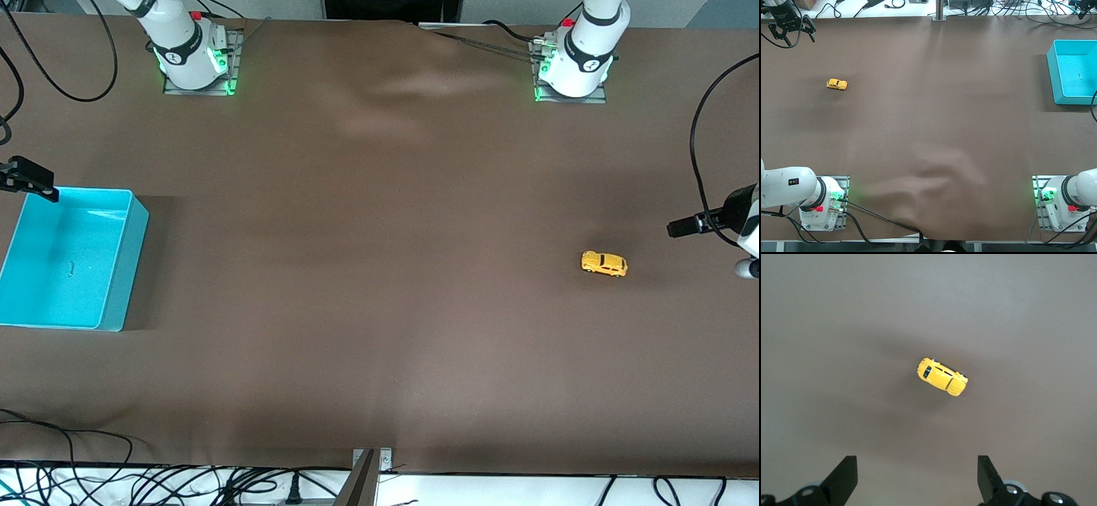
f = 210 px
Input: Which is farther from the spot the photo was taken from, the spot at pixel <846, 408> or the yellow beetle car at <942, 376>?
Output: spot at pixel <846, 408>
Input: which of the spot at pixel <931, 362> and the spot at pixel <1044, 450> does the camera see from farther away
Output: spot at pixel <1044, 450>
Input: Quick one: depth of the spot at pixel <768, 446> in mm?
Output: 526
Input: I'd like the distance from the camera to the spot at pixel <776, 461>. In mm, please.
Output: 540
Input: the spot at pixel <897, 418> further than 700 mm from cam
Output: No.
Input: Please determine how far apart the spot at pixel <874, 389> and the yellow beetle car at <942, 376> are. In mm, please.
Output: 161
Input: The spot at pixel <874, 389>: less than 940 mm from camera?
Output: Yes.
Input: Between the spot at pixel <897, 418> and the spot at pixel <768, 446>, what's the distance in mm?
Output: 355
